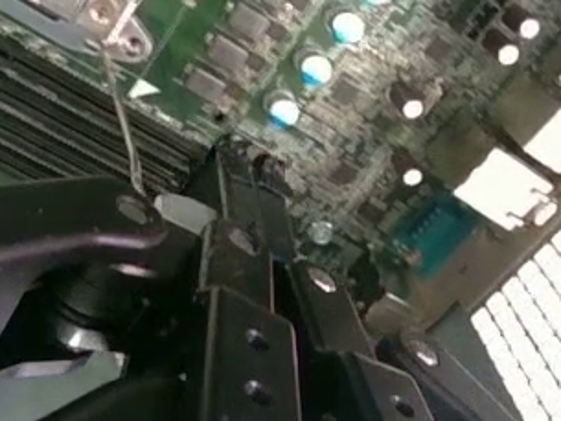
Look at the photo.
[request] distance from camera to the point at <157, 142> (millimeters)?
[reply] 214
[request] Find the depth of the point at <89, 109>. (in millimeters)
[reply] 206
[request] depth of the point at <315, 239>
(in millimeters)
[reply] 239
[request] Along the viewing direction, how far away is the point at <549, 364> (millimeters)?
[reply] 187
